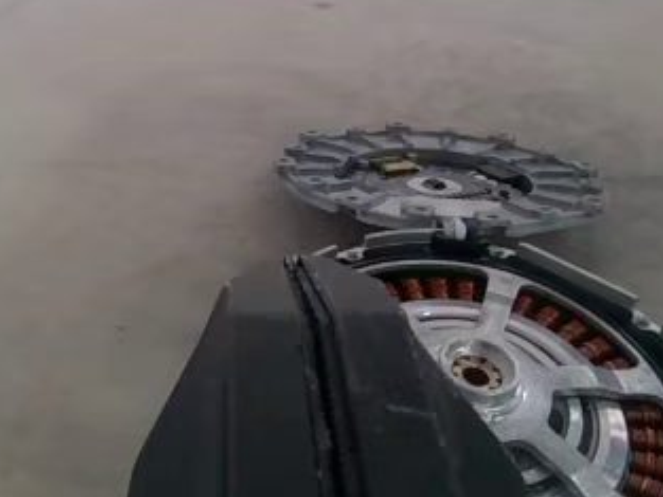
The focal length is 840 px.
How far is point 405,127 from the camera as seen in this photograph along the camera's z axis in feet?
0.900

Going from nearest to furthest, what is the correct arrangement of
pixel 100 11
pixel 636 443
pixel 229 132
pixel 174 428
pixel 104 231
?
pixel 174 428 < pixel 636 443 < pixel 104 231 < pixel 229 132 < pixel 100 11

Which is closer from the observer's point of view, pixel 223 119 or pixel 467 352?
pixel 467 352

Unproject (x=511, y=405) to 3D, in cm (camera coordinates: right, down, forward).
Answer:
(3.5, 3.1, 17.4)

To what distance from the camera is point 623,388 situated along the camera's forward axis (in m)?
0.182

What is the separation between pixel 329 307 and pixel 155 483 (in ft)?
0.081

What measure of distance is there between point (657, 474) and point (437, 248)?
67mm

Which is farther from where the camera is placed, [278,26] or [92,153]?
[278,26]

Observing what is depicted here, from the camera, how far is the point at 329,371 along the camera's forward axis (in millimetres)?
73

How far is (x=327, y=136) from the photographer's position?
26.5cm

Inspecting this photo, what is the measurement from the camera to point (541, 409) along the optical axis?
0.175m

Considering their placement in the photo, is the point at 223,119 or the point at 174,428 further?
the point at 223,119

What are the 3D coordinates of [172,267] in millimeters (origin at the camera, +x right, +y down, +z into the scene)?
(-43, 5, 222)

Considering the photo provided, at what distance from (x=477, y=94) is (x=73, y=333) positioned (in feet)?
0.612

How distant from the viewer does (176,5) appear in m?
0.368

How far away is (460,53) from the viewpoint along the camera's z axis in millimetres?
347

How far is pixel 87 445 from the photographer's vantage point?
0.174 metres

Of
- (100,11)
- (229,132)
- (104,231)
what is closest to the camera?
(104,231)

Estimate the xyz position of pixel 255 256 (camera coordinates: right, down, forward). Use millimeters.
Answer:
(-22, 2, 230)

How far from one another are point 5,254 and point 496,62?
0.700ft

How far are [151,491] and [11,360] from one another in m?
0.139

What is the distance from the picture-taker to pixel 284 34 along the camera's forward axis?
351 millimetres
